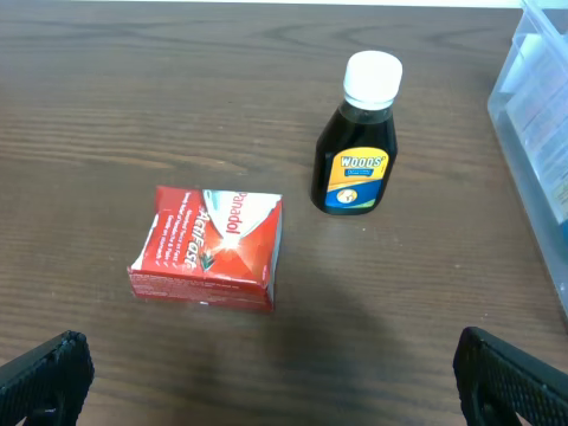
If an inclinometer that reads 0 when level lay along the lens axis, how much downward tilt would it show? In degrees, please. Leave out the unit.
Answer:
49
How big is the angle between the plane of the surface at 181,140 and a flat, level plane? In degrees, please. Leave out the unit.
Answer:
0
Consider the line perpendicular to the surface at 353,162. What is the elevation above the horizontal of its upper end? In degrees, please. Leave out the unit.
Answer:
1
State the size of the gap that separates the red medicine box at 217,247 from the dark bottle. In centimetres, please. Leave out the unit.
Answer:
3
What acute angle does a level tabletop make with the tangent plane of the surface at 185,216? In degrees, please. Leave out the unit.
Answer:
1
